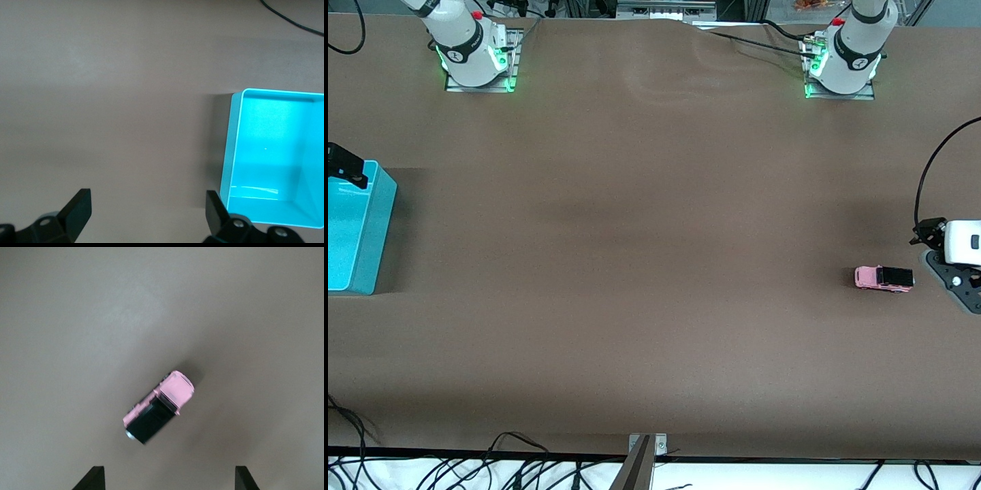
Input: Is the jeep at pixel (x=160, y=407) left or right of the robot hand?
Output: left
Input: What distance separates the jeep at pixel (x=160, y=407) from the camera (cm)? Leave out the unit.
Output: 33.9
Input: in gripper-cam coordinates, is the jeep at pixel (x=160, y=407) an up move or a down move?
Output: up
